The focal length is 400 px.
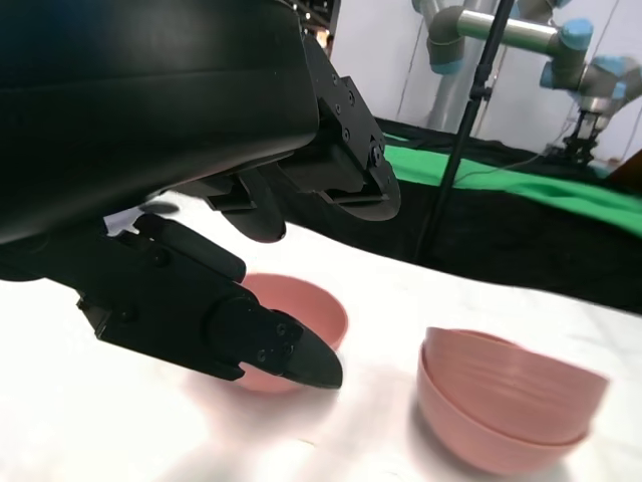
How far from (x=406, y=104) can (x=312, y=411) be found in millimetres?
2098

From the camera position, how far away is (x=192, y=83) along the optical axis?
0.218 ft

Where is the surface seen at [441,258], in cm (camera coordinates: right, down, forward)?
(26.1, 4.0, 89.8)

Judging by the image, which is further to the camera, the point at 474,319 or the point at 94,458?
the point at 474,319

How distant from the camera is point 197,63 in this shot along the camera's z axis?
0.220 ft

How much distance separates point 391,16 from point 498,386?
89.18 inches

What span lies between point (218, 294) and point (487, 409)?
205mm

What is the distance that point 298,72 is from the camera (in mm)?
85

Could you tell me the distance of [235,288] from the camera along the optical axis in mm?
107

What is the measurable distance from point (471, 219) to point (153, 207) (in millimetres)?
632

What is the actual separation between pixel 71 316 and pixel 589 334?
1.892 ft

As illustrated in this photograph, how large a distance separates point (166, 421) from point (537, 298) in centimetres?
51.8

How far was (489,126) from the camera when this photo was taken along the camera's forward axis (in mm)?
2202

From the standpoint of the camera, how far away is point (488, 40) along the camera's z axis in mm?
795

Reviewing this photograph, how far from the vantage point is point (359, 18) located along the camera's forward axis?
7.011 feet

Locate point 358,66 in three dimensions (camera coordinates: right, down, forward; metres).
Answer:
(0.180, -0.974, 2.217)

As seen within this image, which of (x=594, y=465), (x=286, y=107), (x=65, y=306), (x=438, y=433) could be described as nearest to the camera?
(x=286, y=107)

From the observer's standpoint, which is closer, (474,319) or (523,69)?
(474,319)

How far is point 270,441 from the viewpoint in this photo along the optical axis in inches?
10.38

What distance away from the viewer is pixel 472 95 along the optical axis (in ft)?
2.644

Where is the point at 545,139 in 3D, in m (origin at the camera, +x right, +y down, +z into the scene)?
(1.180, -0.550, 2.129)

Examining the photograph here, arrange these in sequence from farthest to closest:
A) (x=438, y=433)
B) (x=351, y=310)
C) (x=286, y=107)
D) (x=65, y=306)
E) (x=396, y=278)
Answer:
1. (x=396, y=278)
2. (x=351, y=310)
3. (x=65, y=306)
4. (x=438, y=433)
5. (x=286, y=107)

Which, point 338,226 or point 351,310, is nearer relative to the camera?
point 351,310
